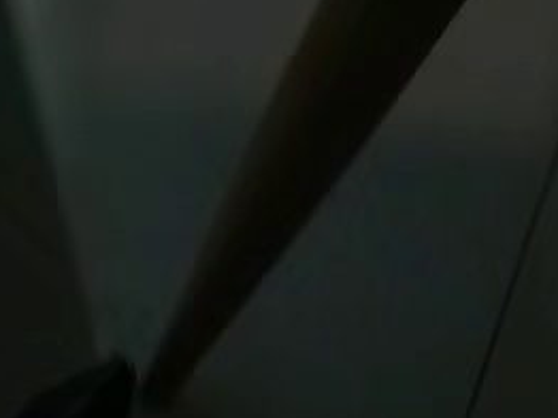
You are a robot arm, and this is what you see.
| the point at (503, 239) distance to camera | 81.1 cm |
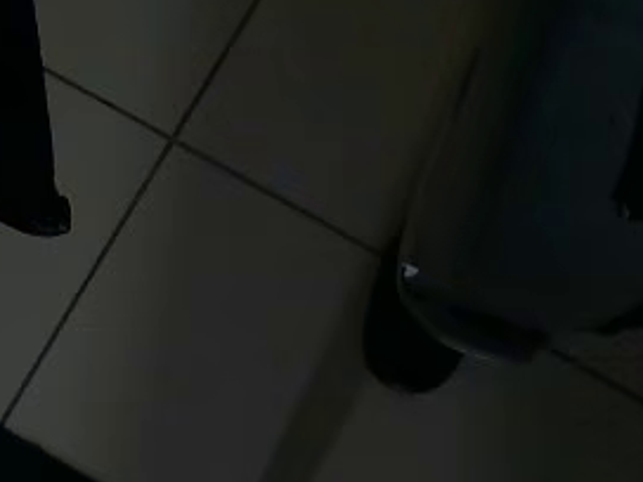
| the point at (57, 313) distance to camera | 65.7 cm |
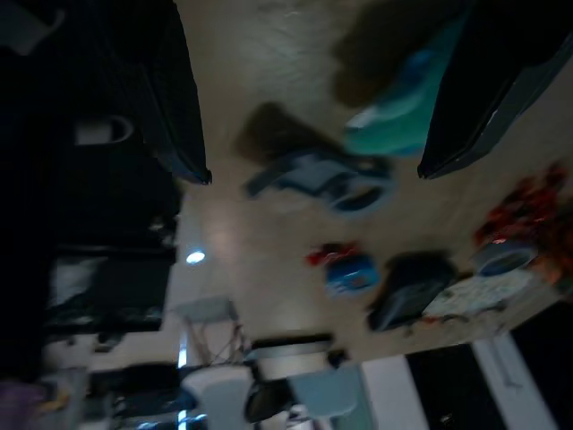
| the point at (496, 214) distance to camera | 40.4 cm |
